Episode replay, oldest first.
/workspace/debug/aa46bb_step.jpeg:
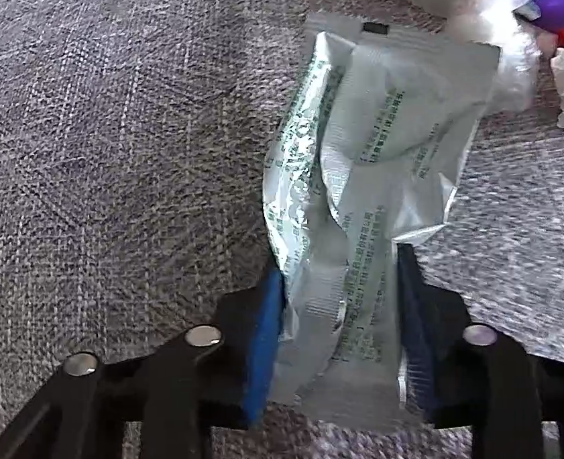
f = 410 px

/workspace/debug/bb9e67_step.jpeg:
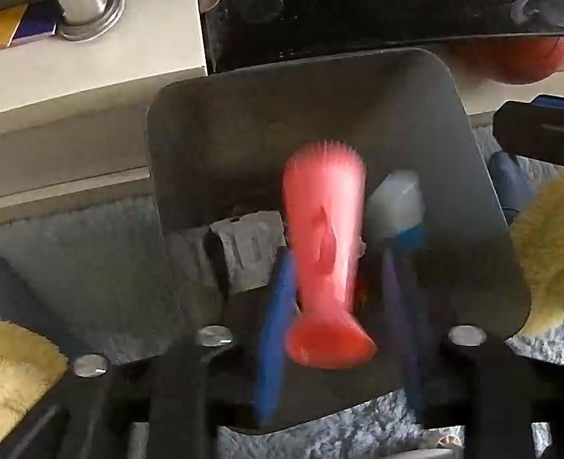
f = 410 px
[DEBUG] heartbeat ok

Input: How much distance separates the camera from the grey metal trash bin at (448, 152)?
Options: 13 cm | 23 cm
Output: 23 cm
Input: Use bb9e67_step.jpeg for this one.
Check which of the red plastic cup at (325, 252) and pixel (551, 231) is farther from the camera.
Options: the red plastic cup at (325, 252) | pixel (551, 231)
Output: pixel (551, 231)
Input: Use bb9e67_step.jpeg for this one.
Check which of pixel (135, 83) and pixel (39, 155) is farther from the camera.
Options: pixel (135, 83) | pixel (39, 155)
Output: pixel (39, 155)
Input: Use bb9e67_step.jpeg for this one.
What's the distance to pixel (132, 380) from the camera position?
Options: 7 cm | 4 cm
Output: 7 cm
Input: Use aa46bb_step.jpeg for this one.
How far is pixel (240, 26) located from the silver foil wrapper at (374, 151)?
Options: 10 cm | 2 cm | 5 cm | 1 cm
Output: 10 cm
